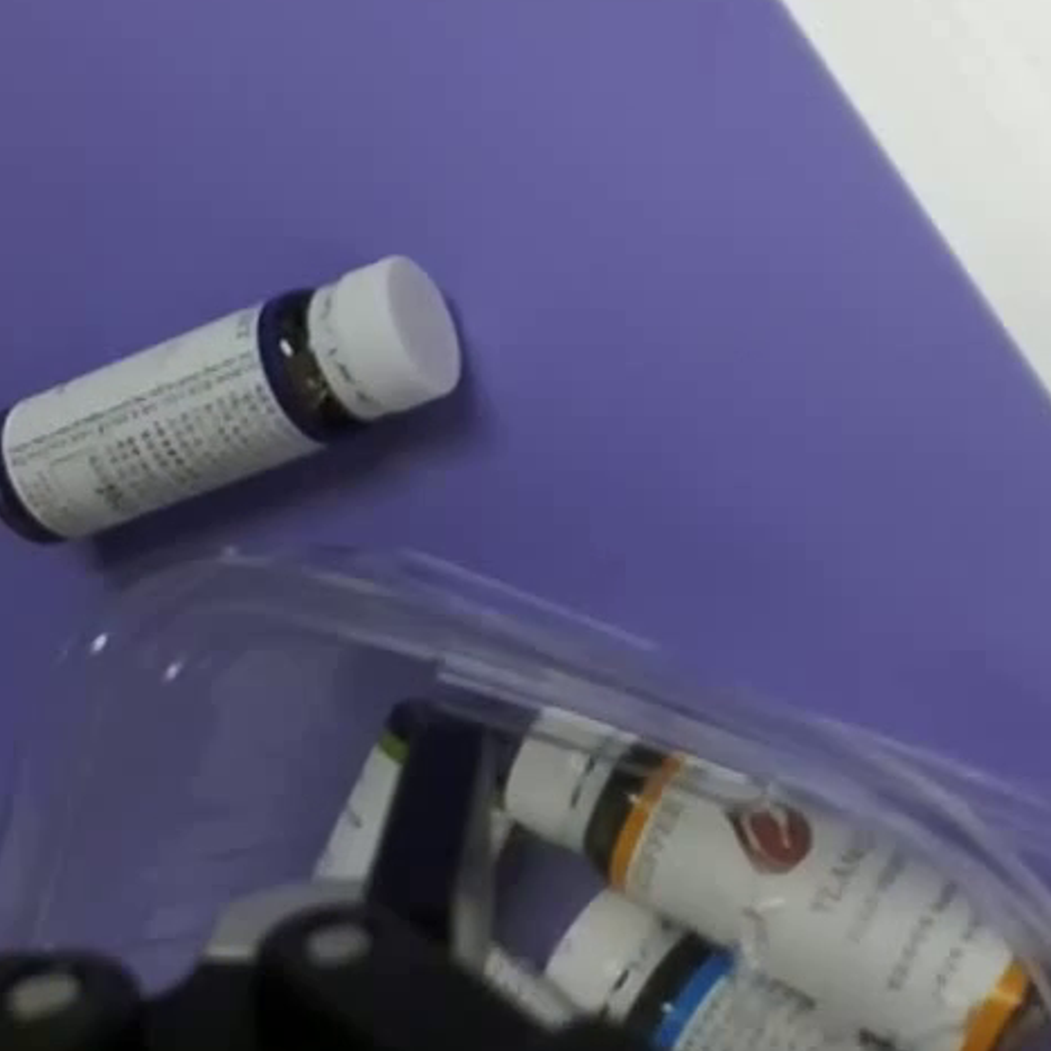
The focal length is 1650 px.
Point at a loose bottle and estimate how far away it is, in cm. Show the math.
Pixel: (201, 408)
Edges: (191, 332), (249, 481)
Apparent span = sqrt((249 - 191)^2 + (481 - 332)^2) = 160 px
Physical span: about 2.5 cm
Distance from the camera = focal length * physical span / apparent span = 1650 * 2.5 / 160 = 25.8 cm
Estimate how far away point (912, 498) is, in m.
0.240
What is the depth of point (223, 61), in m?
0.278
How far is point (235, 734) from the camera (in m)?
0.282
